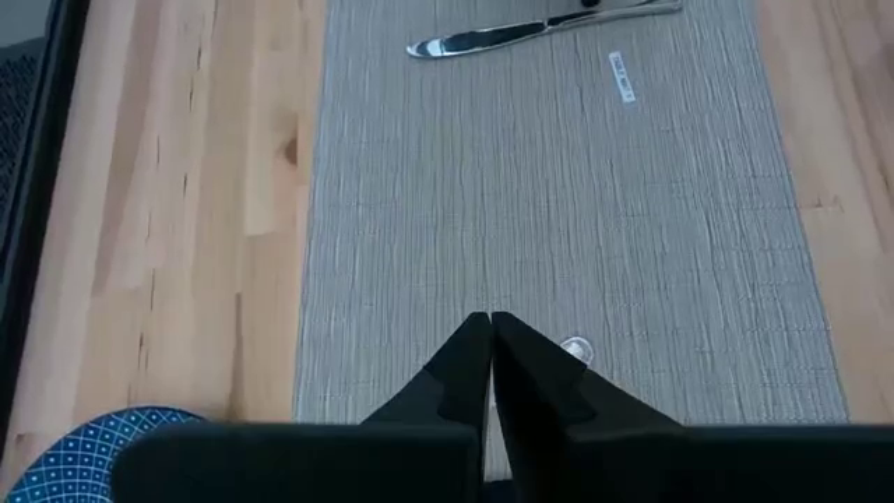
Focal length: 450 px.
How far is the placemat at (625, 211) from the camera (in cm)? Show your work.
Actual span ≈ 36.1 cm
Endpoints: (312, 211), (796, 211)
Apparent span = 796 − 312 = 484 px
Distance = focal length × actual span ÷ apparent span = 450 × 36.1 ÷ 484 = 33.6 cm
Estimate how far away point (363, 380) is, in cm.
32.1
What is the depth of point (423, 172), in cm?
36.2
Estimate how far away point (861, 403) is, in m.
0.281
